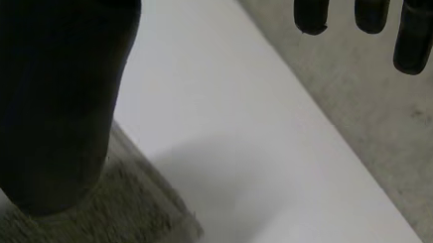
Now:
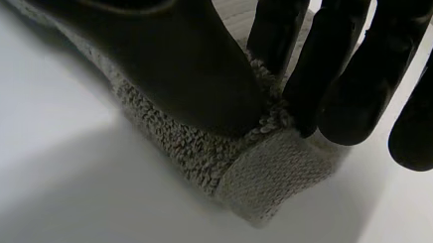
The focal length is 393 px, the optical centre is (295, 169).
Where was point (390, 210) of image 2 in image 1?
out of view
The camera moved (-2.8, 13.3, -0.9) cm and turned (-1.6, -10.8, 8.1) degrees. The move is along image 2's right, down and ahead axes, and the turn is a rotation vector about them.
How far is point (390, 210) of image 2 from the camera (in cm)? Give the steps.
In image 1: out of view, so can't triangulate
Depth by eye ≈ 21.6 cm
